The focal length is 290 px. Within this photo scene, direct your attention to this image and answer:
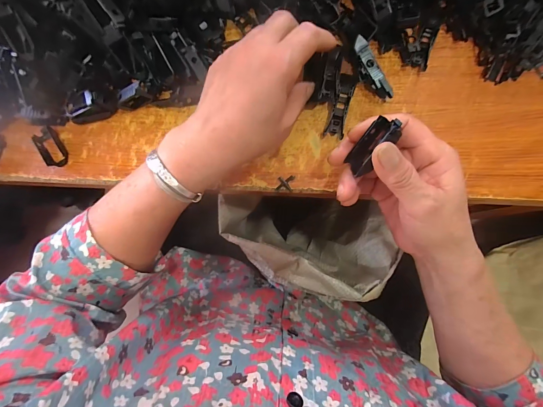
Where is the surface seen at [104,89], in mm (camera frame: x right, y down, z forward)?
(-173, -118, 297)

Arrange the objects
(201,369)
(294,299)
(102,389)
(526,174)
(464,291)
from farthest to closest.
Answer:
(294,299)
(526,174)
(464,291)
(201,369)
(102,389)

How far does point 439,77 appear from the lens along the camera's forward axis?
29.5 cm

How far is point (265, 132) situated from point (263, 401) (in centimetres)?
19.7

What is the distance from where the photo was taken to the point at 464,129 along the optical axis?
0.285m

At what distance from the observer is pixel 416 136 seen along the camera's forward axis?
224 millimetres

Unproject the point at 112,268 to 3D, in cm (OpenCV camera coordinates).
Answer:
(-13.3, 5.4, 23.8)

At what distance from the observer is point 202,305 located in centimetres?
33.7

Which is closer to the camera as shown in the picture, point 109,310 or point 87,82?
point 109,310

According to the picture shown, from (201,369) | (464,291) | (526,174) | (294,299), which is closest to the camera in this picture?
(201,369)

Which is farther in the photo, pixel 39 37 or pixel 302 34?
pixel 39 37

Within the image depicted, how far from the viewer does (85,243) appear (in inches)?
9.05

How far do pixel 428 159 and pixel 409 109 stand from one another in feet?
0.312

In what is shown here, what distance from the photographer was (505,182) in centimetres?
27.2

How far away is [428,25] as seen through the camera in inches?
11.91

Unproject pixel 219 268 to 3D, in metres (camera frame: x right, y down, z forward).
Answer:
(-0.081, 0.102, 0.447)

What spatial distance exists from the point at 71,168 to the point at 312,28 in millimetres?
289

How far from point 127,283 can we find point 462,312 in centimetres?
29.9

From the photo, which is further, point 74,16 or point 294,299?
point 294,299

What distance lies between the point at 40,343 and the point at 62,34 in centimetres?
28.1

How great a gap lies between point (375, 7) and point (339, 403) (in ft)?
1.133

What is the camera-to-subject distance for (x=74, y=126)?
12.86 inches

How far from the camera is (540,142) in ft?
0.911
